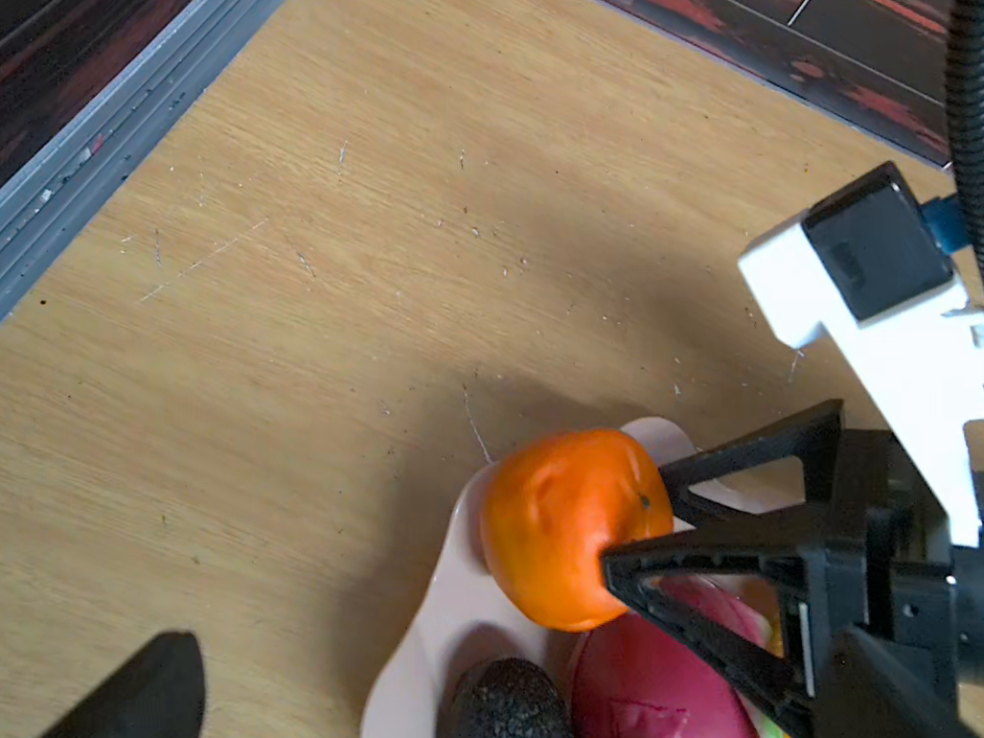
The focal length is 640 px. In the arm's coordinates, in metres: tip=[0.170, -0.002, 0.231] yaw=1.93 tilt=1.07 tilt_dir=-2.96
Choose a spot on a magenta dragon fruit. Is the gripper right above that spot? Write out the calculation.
Magenta dragon fruit: pixel (666, 734)
Going straight down, the gripper lands at: (324, 710)
Gap right in the picture ≈ 0.111 m
Gap up in the picture ≈ -0.009 m
Picture right, in the arm's axes = (cos(yaw), sin(yaw)) = (cos(1.93), sin(1.93)) = (-0.352, 0.936)
Picture up, in the arm's axes = (-sin(yaw), cos(yaw)) = (-0.936, -0.352)
Move = gap right × picture right + gap up × picture up = 0.111 × (-0.352, 0.936) + (-0.009) × (-0.936, -0.352) = (-0.031, 0.107) m
Target = tip + move = (0.170, -0.002) + (-0.031, 0.107) = (0.139, 0.105) m
Length of the move = √((-0.031)² + 0.107²) = 0.111 m
Lined up (within 0.02 m)? 0.111 ≥ 0.02, so no
